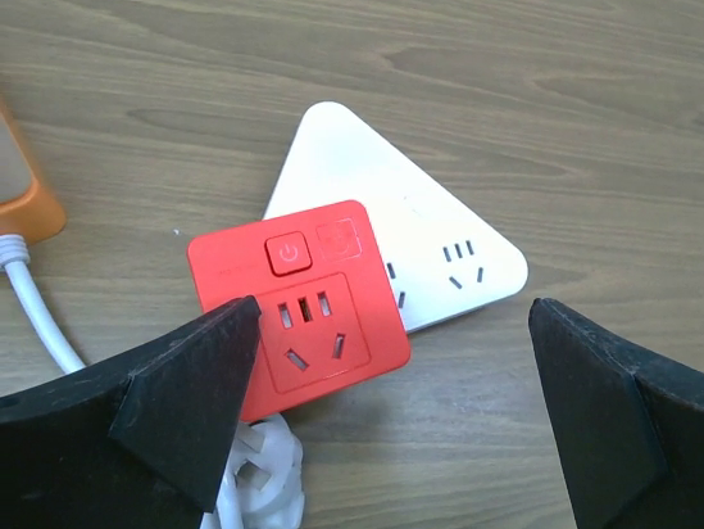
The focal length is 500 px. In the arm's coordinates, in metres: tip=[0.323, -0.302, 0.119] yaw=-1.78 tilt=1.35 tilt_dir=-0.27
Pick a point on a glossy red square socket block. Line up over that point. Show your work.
Glossy red square socket block: pixel (312, 267)
Going straight down, the gripper lands at: (381, 327)
Offset right in the picture ~ -0.024 m
Offset up in the picture ~ 0.016 m
Picture right, in the arm's axes = (cos(yaw), sin(yaw)) = (cos(-1.78), sin(-1.78)) = (-0.208, -0.978)
Picture up, in the arm's axes = (-sin(yaw), cos(yaw)) = (0.978, -0.208)
Move = offset right * picture right + offset up * picture up = -0.024 * (-0.208, -0.978) + 0.016 * (0.978, -0.208) = (0.021, 0.020) m
Target = tip + move = (0.323, -0.302) + (0.021, 0.020) = (0.344, -0.282) m
Length of the move = sqrt(0.021**2 + 0.020**2) = 0.029 m
Lined up to begin with (within 0.02 m)? 0.029 >= 0.02, so no
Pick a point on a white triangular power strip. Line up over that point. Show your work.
White triangular power strip: pixel (452, 266)
Going straight down, the gripper lands at: (381, 327)
Offset right in the picture ~ 0.045 m
Offset up in the picture ~ 0.050 m
Picture right, in the arm's axes = (cos(yaw), sin(yaw)) = (cos(-1.78), sin(-1.78)) = (-0.208, -0.978)
Picture up, in the arm's axes = (-sin(yaw), cos(yaw)) = (0.978, -0.208)
Move = offset right * picture right + offset up * picture up = 0.045 * (-0.208, -0.978) + 0.050 * (0.978, -0.208) = (0.040, -0.054) m
Target = tip + move = (0.323, -0.302) + (0.040, -0.054) = (0.363, -0.356) m
Length of the move = sqrt(0.040**2 + (-0.054)**2) = 0.067 m
Lined up to begin with (within 0.02 m)? 0.067 >= 0.02, so no
